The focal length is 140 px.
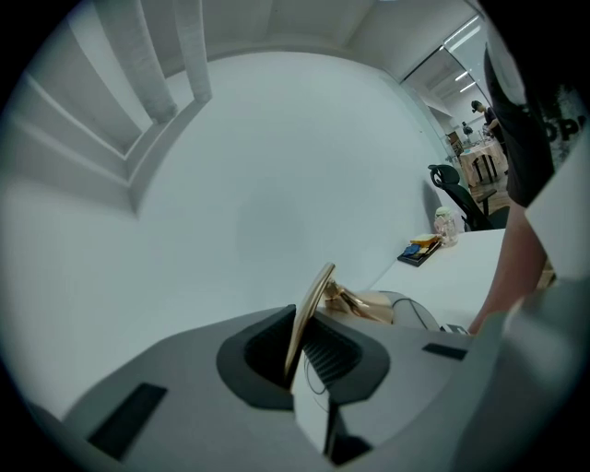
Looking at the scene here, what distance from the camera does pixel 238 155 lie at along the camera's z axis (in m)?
0.482

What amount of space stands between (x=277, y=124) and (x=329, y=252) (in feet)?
1.999

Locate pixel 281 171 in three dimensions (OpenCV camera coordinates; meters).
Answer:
(-0.056, -0.255, 0.519)

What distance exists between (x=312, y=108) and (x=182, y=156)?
67.4 centimetres

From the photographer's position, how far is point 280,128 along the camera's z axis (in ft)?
1.735

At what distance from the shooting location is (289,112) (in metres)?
0.543

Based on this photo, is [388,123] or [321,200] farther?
[388,123]

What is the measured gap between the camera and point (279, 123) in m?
0.529

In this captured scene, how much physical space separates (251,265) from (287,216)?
224 mm

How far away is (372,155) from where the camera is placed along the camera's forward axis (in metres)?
0.648

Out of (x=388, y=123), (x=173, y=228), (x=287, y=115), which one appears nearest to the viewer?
(x=173, y=228)

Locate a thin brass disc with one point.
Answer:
(311, 302)

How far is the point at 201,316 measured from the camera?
1.369ft

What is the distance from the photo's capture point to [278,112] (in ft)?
1.745

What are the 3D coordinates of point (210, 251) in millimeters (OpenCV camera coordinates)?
(-300, 53, 445)

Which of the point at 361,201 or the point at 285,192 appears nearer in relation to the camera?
the point at 285,192

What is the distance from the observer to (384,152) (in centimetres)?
68.0

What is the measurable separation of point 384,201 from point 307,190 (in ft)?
1.411
